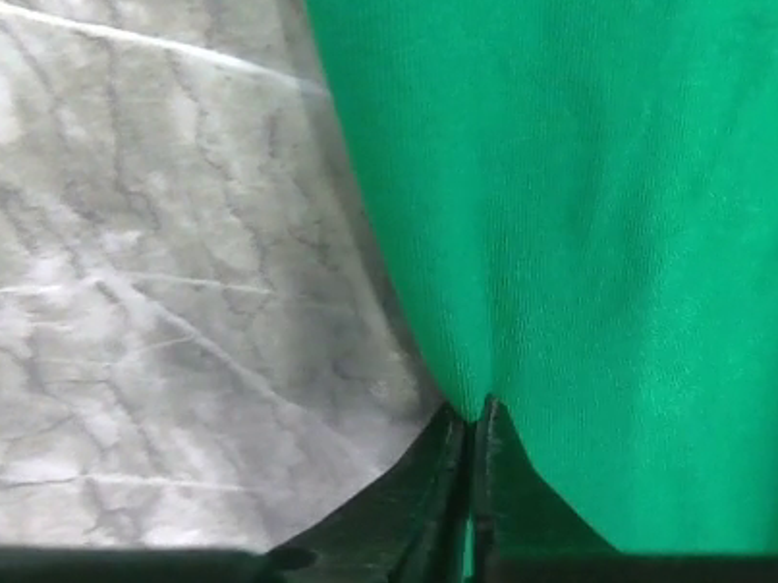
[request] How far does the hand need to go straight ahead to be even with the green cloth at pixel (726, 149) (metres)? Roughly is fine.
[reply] 0.03 meters.
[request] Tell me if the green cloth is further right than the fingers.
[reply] Yes.
